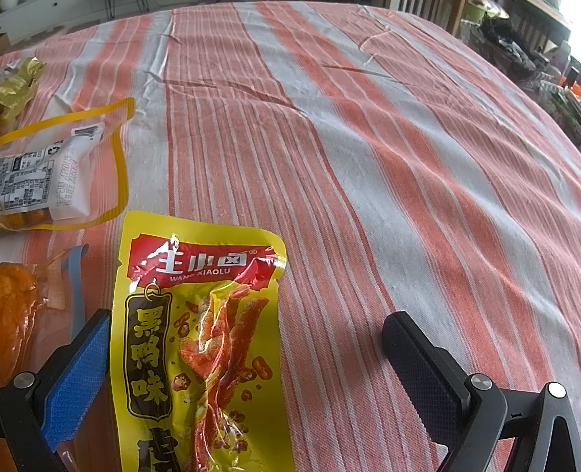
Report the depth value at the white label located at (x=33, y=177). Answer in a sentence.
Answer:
That's 11.8 centimeters.
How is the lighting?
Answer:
Soft daylight, fairly even
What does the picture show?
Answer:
A gripper is positioned over a striped cloth with a yellow snack packet and other packaged foods on its left side.
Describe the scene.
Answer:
Several packaged foods lie on a rumpled red-and-white striped cloth, including a yellow packet with a red banner and Chinese lettering in front. More packages, some partly transparent, sit along the left edge. Black gripper fingers, one showing a blue pad, reach in from the bottom, and some clutter is visible in the top right corner.
